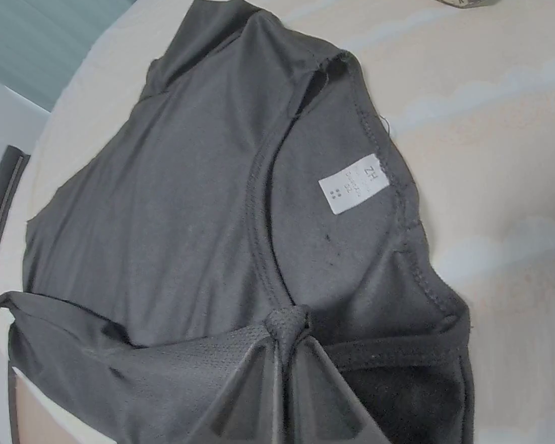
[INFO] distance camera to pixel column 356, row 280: 111 millimeters
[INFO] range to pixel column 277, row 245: 138 millimeters
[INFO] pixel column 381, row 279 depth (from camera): 101 millimeters
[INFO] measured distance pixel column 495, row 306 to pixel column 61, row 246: 421 millimeters
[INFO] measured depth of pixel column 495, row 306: 82 millimeters
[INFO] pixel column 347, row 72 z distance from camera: 141 millimeters
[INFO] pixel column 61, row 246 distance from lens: 285 millimeters
